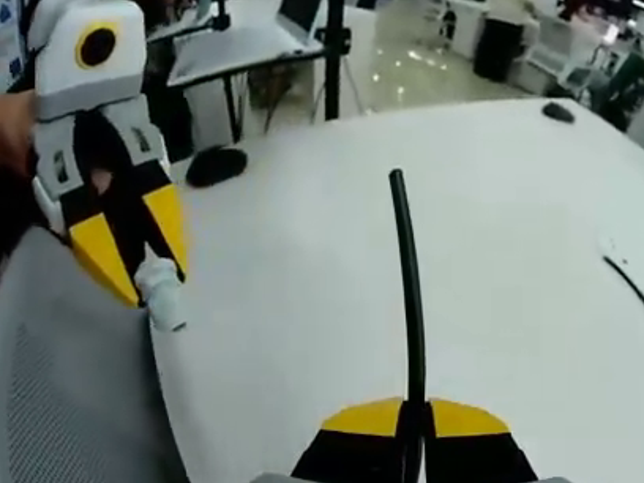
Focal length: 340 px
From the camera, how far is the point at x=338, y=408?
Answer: approx. 26.3 centimetres
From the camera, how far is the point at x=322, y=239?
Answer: approx. 40.0 centimetres
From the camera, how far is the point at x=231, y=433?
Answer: approx. 24.9 centimetres
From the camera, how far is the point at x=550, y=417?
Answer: approx. 22.6 centimetres
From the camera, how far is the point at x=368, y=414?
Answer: approx. 8.6 centimetres
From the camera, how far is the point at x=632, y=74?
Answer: approx. 135.0 centimetres
